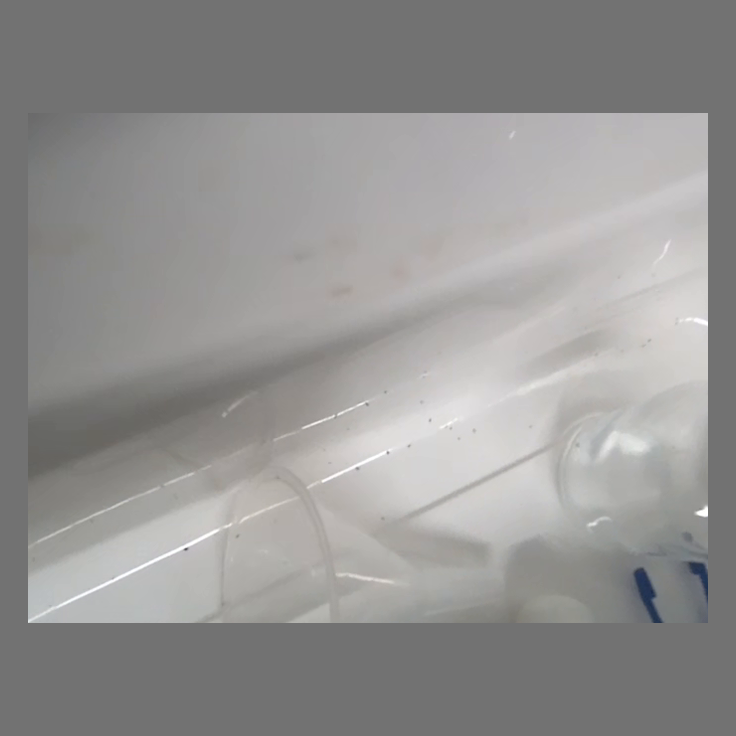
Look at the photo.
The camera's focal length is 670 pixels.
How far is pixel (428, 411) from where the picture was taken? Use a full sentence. Along the camera's viewing axis, pixel (428, 411) is 0.214 m out.
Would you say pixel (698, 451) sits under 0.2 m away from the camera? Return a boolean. true
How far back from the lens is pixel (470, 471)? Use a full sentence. From the lens, pixel (470, 471) is about 0.214 m away.
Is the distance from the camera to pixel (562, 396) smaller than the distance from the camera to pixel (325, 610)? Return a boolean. false
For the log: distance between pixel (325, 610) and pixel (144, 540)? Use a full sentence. Measured point to point, pixel (325, 610) and pixel (144, 540) are 0.055 m apart.
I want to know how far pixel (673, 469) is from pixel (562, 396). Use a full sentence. The straight-line distance between pixel (673, 469) and pixel (562, 396) is 0.059 m.
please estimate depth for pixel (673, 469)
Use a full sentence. The distance between the lens and pixel (673, 469) is 0.174 m.
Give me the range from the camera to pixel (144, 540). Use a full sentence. The scene depth at pixel (144, 540) is 0.186 m.
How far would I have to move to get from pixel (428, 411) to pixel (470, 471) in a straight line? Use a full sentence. The estimated distance from pixel (470, 471) to pixel (428, 411) is 0.023 m.
